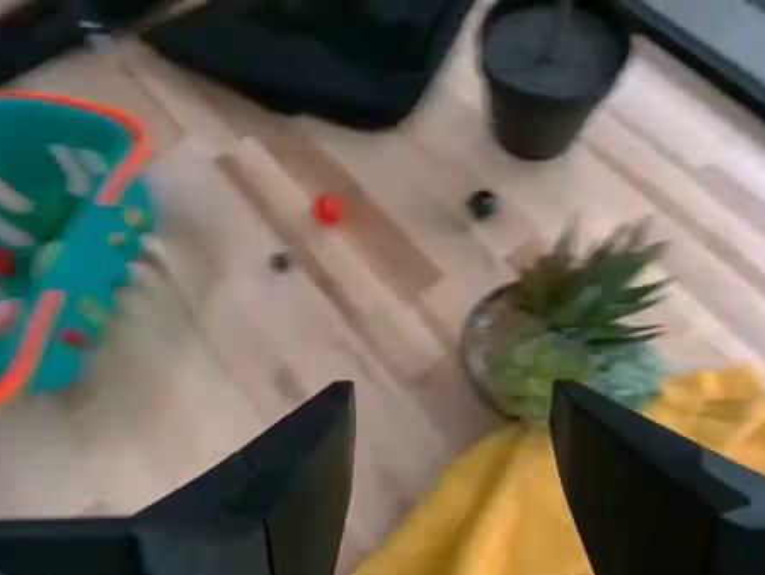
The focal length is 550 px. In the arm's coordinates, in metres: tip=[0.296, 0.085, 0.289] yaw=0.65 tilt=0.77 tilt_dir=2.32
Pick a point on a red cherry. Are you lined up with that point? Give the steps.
Red cherry: pixel (331, 203)
Spot straight below the gripper: (464, 502)
Error right in the image ≈ -0.102 m
Error up in the image ≈ 0.237 m
Image right, in the arm's axes = (cos(yaw), sin(yaw)) = (cos(0.65), sin(0.65)) = (0.796, 0.605)
Image up, in the arm's axes = (-sin(yaw), cos(yaw)) = (-0.605, 0.796)
Move = error right * image right + error up * image up = -0.102 * (0.796, 0.605) + 0.237 * (-0.605, 0.796) = (-0.225, 0.127) m
Target = tip + move = (0.296, 0.085) + (-0.225, 0.127) = (0.071, 0.212) m
Length of the move = sqrt((-0.225)^2 + 0.127^2) = 0.258 m
Lined up (within 0.02 m)? 0.258 >= 0.02, so no
